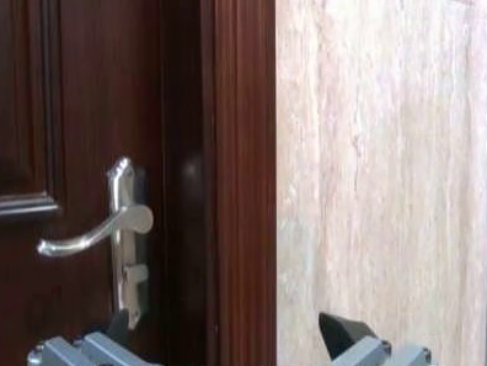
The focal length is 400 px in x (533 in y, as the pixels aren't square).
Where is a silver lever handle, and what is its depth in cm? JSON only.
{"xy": [134, 218], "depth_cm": 42.4}
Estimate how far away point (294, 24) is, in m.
0.440
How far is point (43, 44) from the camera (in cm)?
40.8
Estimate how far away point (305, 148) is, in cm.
45.6
